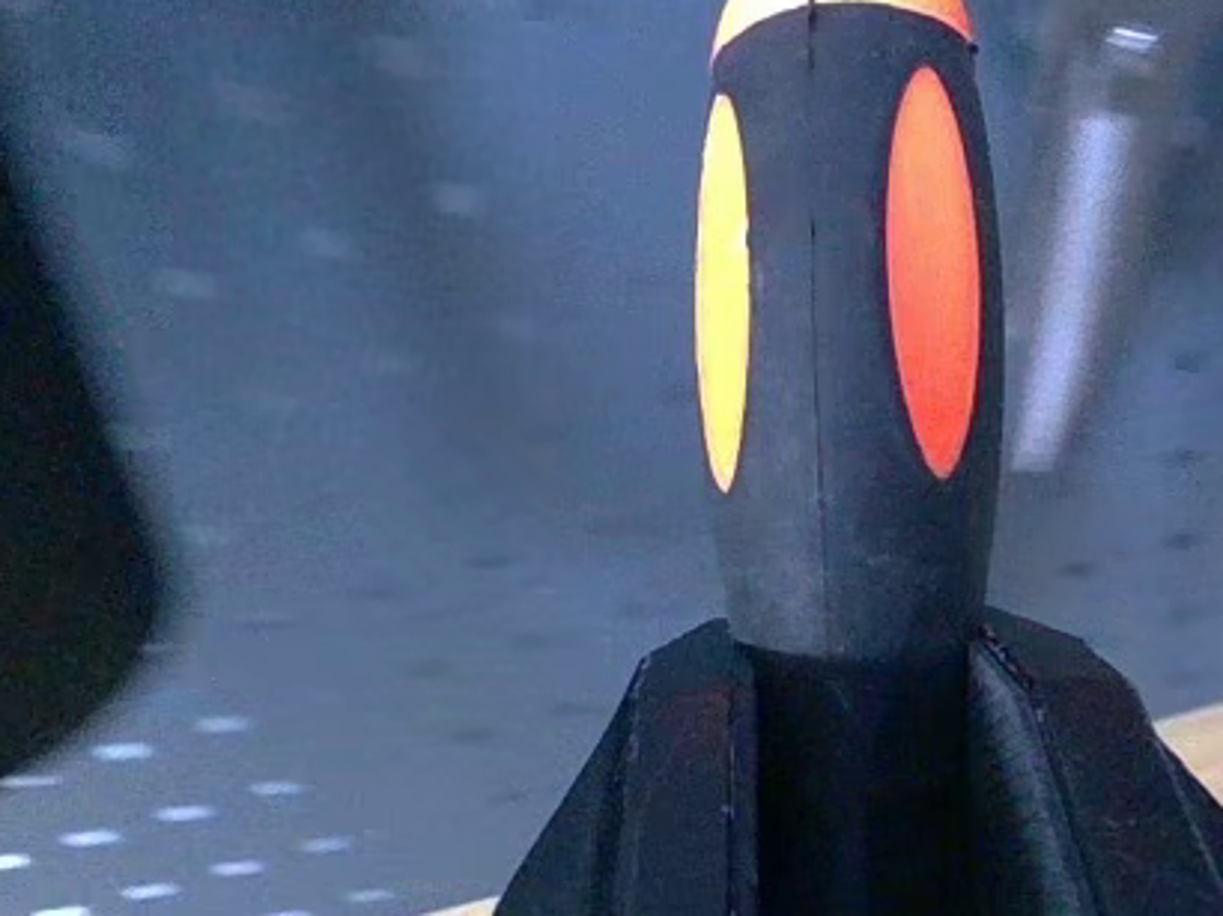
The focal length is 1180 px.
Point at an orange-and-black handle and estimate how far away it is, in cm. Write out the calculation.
Position in the image: (848, 335)
Edges: (714, 483), (994, 483)
Size in the image = 994 - 714 = 280 px
Real size ≈ 2.1 cm
Distance = focal length * real size / size in the image = 1180 * 2.1 / 280 = 8.8 cm
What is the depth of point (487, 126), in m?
0.20
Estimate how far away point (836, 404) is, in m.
0.08
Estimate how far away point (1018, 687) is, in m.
0.08
